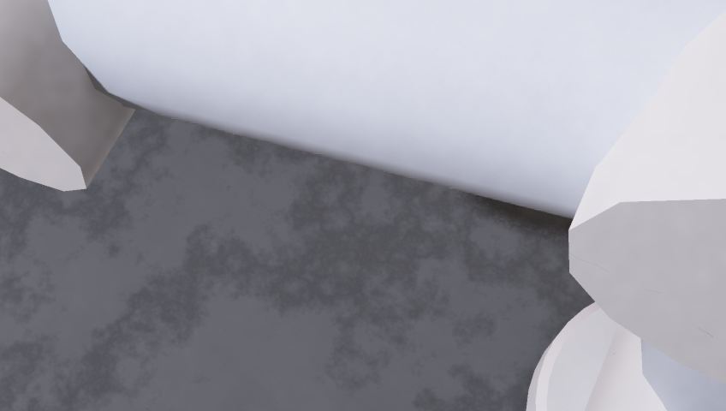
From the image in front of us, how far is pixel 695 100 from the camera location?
0.142 m

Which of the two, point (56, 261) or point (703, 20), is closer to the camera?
point (703, 20)

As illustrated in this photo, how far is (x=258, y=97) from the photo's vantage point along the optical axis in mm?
192

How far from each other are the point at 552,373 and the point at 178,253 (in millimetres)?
188

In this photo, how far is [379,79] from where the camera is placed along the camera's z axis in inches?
6.92

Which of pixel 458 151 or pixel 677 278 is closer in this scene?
pixel 677 278

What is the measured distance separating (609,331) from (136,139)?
0.828 ft

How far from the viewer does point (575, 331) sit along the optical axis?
413mm

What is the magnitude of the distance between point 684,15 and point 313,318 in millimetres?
322

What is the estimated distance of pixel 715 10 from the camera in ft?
0.490

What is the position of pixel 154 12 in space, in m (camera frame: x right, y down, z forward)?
(-0.043, -0.039, 0.193)

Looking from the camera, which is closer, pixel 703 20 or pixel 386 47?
pixel 703 20

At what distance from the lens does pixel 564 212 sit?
0.610 feet

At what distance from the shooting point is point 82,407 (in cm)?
43.9

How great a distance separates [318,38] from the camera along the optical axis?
178 millimetres

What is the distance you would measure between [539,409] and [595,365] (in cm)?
3.1

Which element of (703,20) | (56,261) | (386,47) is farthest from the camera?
(56,261)

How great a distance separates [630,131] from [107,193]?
1.195 ft

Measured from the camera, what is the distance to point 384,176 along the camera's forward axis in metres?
0.478

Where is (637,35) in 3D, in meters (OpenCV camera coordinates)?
(0.045, -0.028, 0.154)

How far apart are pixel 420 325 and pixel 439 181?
263 millimetres

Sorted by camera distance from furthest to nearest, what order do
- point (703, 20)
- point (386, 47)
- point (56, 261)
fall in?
point (56, 261)
point (386, 47)
point (703, 20)

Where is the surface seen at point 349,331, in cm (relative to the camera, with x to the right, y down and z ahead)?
(-0.6, 6.0, 45.0)
